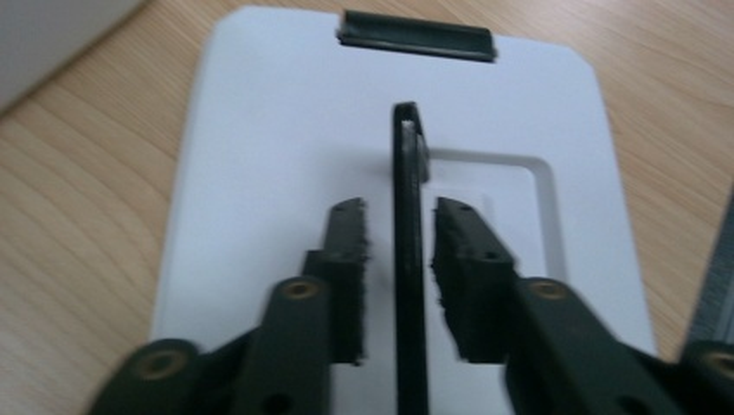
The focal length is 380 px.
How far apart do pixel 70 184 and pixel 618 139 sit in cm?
26.0

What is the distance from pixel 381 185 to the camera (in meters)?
0.153

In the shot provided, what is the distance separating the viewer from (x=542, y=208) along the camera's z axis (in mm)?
169

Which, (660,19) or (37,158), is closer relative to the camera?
(37,158)

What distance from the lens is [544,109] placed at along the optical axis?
6.92 inches

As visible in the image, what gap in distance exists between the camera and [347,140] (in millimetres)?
153

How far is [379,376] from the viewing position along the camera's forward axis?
138 millimetres

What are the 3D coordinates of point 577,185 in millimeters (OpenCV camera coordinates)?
(95, -10, 169)

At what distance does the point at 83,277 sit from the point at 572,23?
0.275 meters

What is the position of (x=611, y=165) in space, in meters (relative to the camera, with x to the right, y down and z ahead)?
(0.115, -0.020, 0.175)

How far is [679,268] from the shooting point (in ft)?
0.605

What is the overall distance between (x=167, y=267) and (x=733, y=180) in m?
0.284

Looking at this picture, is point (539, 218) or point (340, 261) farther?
point (539, 218)

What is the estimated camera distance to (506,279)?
0.075 metres

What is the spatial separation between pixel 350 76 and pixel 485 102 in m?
0.062

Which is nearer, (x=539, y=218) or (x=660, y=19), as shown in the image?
(x=539, y=218)

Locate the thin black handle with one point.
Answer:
[409, 260]

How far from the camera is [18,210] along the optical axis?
0.469 ft
